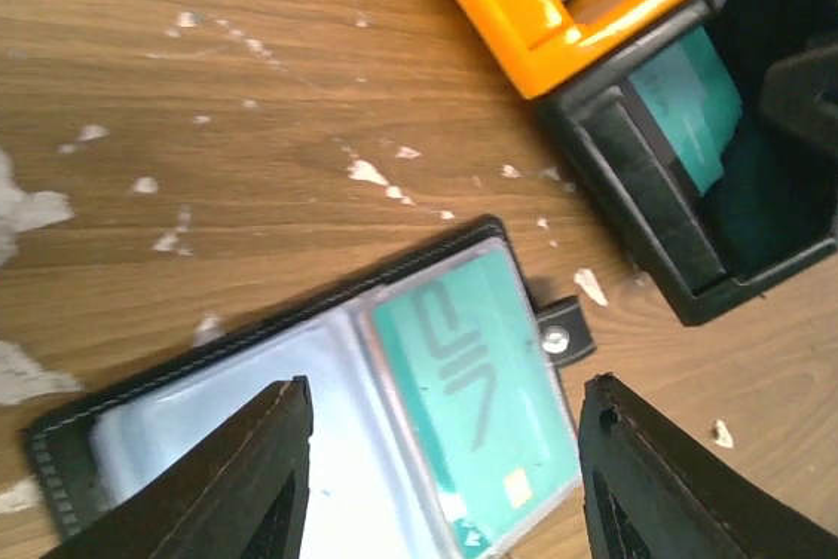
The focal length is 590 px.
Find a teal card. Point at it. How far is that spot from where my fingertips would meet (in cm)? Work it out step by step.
Where the fingertips would meet: pixel (445, 417), depth ≈ 9.5 cm
Teal card: pixel (491, 424), depth ≈ 19.1 cm
Forward = object depth − fingertip depth = 19.1 − 9.5 = 9.6 cm
Right of the fingertips ≈ 1.6 cm
Down from the fingertips ≈ 3.7 cm
Straight-line distance = √(forward² + right² + down²) = √(9.6² + 1.6² + 3.7²) = 10.4 cm
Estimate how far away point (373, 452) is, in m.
0.168
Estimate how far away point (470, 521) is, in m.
0.182
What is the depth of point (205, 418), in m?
0.145
